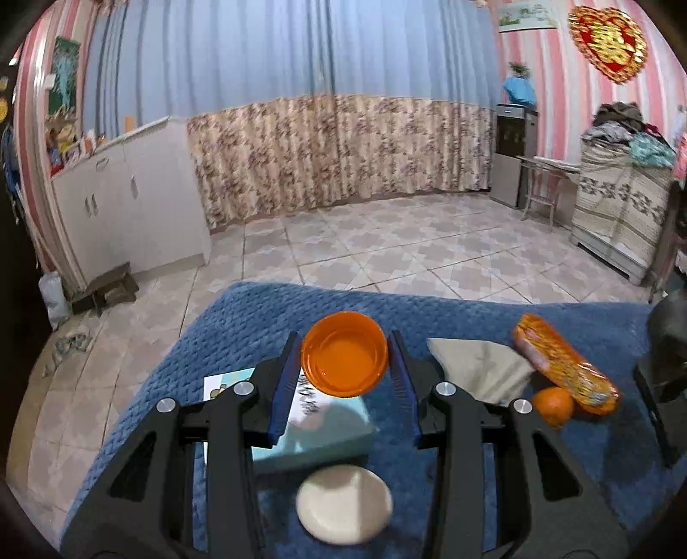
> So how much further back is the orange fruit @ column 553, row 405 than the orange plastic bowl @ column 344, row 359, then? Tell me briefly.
0.1 feet, approximately.
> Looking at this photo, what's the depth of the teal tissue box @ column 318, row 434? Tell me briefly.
I'd estimate 0.4 feet.
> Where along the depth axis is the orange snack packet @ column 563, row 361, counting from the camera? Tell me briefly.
It's about 0.5 feet away.
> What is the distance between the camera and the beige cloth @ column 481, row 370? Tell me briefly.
It's about 0.6 feet away.
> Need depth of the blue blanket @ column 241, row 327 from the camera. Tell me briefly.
0.9 feet.
